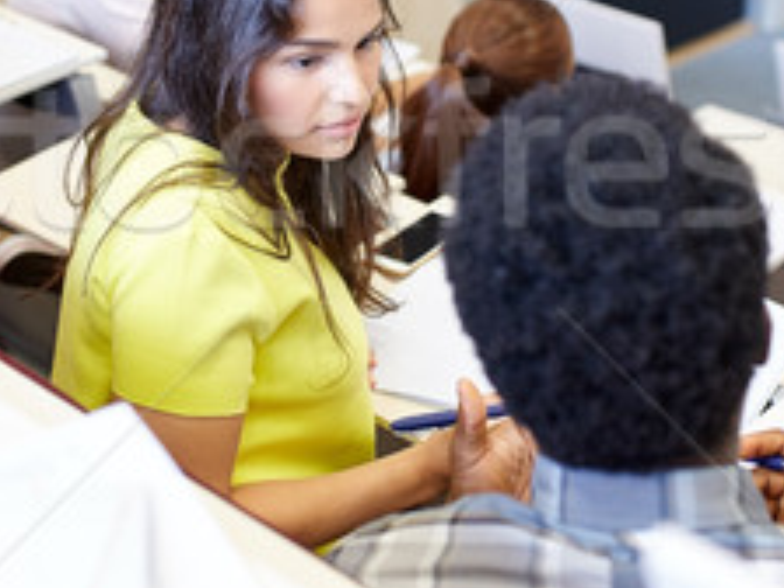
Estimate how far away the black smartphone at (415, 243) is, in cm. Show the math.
Edges: (381, 268), (445, 221)
Real size across the view ≈ 11.8 cm
Size in the image = √((445 - 381)² + (268 - 221)²) = 79 px
Focal length ≈ 1720 px
Distance from the camera = focal length × real size / size in the image = 1720 × 11.8 / 79 = 256.9 cm
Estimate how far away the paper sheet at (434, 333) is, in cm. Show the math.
Edges: (400, 283), (448, 407)
Real size across the view ≈ 17.3 cm
Size in the image = √((448 - 400)² + (407 - 283)²) = 133 px
Distance from the camera = focal length × real size / size in the image = 1720 × 17.3 / 133 = 223.7 cm
